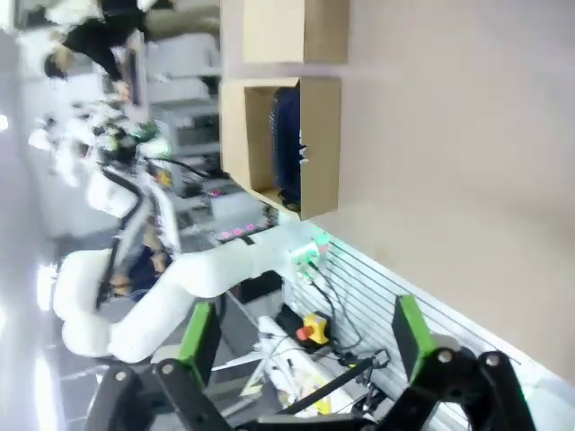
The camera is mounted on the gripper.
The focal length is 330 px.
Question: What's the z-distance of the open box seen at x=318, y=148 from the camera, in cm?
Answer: around 52.2 cm

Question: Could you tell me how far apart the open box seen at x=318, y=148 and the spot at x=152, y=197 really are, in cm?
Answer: around 245.2 cm

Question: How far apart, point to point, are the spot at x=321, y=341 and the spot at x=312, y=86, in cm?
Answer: around 74.7 cm

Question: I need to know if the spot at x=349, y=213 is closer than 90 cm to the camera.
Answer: yes

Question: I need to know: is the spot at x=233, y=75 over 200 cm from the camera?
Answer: no

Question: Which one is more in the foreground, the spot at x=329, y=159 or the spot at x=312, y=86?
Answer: the spot at x=312, y=86

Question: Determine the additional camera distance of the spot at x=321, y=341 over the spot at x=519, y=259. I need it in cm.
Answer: around 61.6 cm

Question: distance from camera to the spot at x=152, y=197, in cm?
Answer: around 264.2 cm

